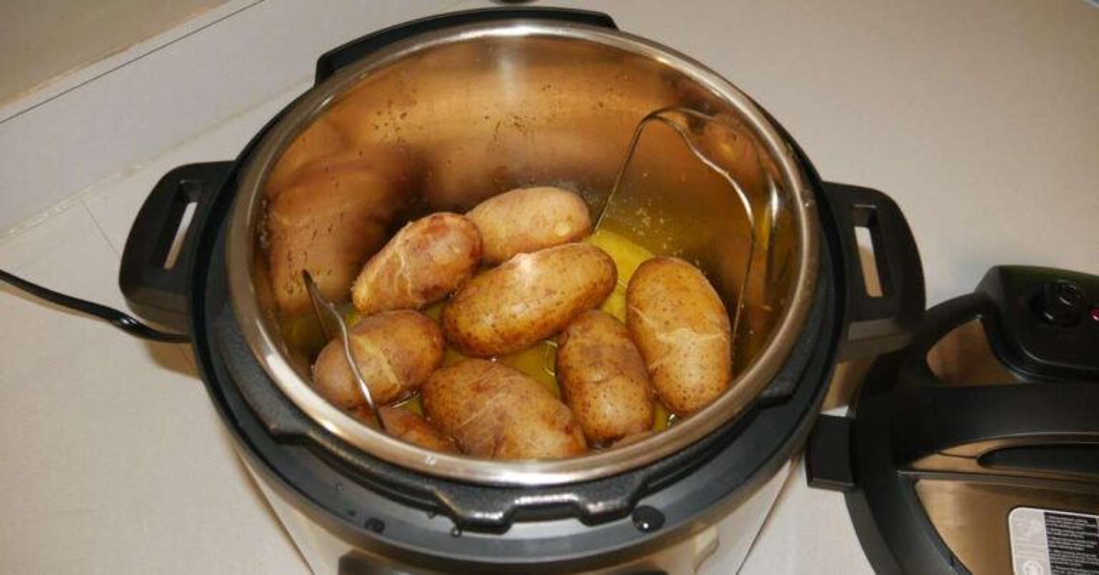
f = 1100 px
- the potato located at (527, 299) longest visible dimension: 3.3 in
- camera range to the potato located at (527, 299): 20.0 in
